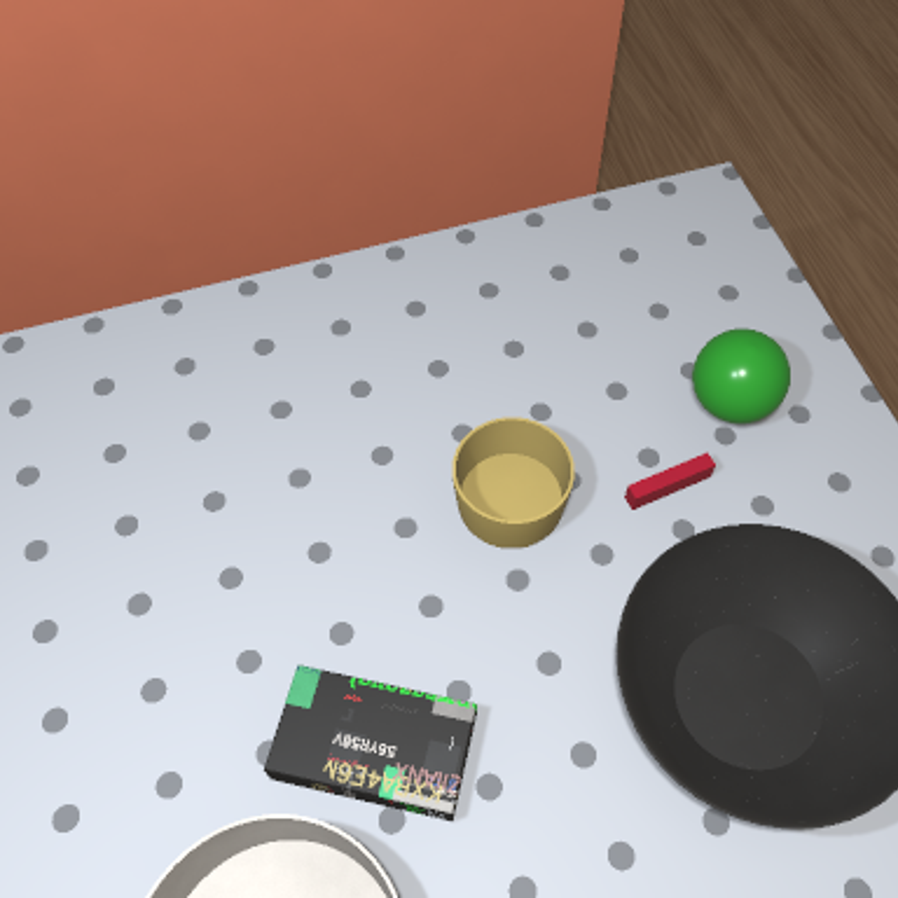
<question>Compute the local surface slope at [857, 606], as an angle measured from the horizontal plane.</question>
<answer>56 degrees.</answer>
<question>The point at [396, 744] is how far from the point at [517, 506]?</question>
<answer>7.2 in.</answer>
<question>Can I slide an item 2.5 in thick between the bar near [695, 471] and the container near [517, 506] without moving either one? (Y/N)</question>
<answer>N.</answer>
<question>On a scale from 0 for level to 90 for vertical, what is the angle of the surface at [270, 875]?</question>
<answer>0 degrees.</answer>
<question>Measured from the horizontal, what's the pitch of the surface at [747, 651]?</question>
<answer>0 degrees.</answer>
